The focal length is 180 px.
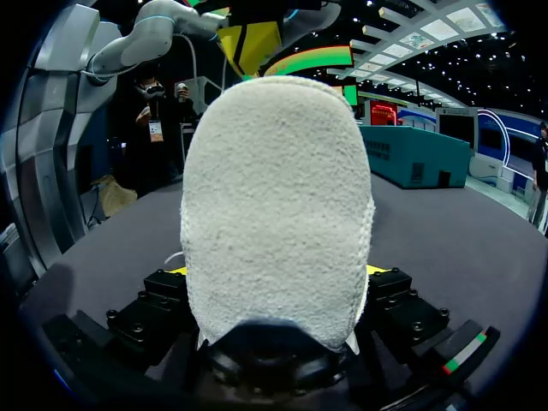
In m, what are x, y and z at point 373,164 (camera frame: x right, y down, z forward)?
(0.285, -0.096, 0.482)

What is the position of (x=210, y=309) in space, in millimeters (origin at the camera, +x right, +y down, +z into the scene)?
(-24, 40, 52)

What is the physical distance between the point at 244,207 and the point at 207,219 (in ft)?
0.04

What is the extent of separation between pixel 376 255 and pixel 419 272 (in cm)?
5.1

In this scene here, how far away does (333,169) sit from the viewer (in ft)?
0.17

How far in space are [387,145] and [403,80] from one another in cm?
885.5

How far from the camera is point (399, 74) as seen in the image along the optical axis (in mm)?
5249

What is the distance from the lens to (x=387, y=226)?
0.672ft

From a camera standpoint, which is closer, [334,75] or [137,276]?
[137,276]

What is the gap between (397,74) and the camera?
5.31m

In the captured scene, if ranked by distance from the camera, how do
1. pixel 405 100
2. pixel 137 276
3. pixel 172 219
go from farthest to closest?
pixel 405 100 > pixel 172 219 > pixel 137 276

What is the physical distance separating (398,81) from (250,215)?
9221 mm

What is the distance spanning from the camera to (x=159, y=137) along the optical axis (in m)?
1.03

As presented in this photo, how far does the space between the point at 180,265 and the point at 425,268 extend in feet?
0.79

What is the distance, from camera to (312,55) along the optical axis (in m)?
5.44

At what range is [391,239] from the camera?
0.581 feet

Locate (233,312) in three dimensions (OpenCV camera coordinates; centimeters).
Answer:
(-1.5, 3.8, 5.0)

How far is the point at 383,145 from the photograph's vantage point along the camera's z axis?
0.42 m

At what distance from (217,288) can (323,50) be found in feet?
25.86

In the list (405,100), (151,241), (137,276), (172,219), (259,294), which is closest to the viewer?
(259,294)

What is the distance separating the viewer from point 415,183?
13.09 inches

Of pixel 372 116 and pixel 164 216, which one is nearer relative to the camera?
pixel 164 216

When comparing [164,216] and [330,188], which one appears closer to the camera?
[330,188]
